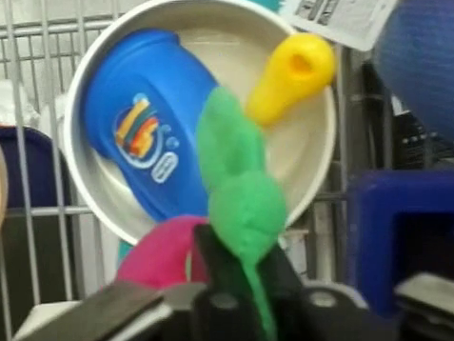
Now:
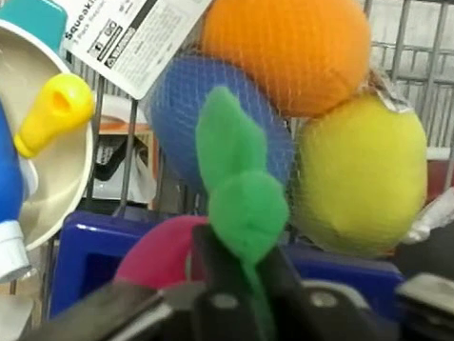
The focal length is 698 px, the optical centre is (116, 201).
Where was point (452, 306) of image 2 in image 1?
on the gripper
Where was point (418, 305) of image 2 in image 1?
on the gripper
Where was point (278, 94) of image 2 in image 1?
out of view
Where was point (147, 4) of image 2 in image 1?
out of view
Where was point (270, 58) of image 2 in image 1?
out of view
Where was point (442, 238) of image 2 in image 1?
out of view
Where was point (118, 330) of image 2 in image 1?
on the gripper
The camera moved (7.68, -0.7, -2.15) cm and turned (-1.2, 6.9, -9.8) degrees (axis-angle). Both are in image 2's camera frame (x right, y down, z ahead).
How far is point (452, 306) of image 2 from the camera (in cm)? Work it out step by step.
Same point in image 1: it moves with the camera, so can't triangulate
Depth by eye ≈ 12.0 cm
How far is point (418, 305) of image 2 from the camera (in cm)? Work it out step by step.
Same point in image 1: it moves with the camera, so can't triangulate
Depth by eye ≈ 12.3 cm
